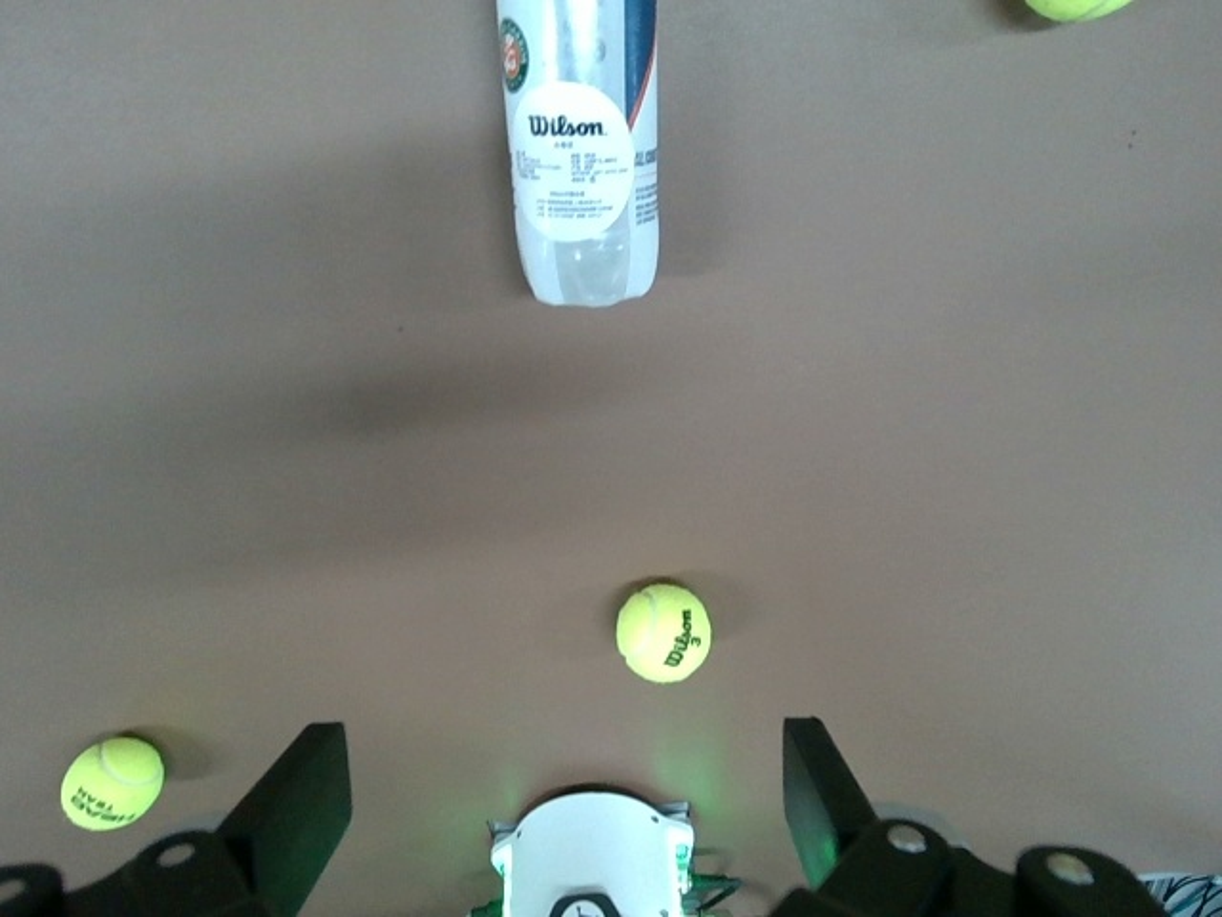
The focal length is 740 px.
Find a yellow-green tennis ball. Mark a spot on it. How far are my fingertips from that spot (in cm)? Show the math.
Where the fingertips would meet: at (566, 730), depth ~ 16.4 cm
Yellow-green tennis ball: at (111, 784), depth ~ 56.8 cm
Ahead = object depth - fingertip depth = 56.8 - 16.4 = 40.4 cm
Right of the fingertips ~ -38.0 cm
Down from the fingertips ~ 19.1 cm
Total distance = sqrt(ahead**2 + right**2 + down**2) = sqrt(40.4**2 + (-38.0)**2 + 19.1**2) = 58.7 cm
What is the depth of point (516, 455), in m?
0.497
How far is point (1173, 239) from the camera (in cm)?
44.0
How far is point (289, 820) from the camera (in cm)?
12.1
